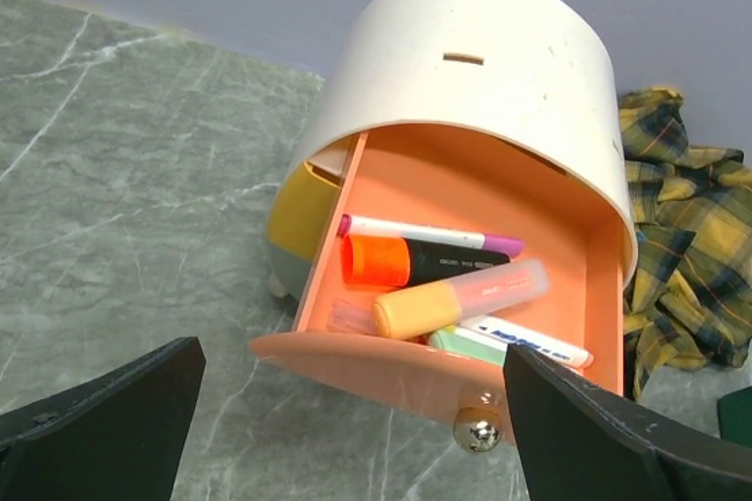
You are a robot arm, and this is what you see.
Q: lateral offset of the orange highlighter seen at [375, 258] from the end effector's fingertips.
Roughly 0.006 metres to the right for the orange highlighter seen at [375, 258].

How far is the orange highlighter seen at [375, 258] beyond where the jaws currently end, along the gripper axis?
0.104 metres.

